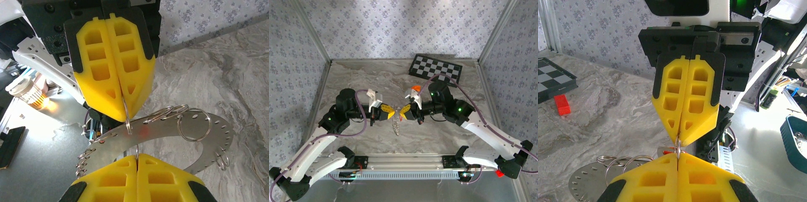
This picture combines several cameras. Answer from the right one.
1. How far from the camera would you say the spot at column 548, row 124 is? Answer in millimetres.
453 mm
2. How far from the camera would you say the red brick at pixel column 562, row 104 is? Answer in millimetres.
483 mm
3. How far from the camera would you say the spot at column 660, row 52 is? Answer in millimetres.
154 mm
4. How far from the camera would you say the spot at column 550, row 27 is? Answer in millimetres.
740 mm
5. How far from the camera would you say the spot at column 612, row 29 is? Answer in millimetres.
730 mm
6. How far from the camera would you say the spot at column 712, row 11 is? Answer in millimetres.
122 mm
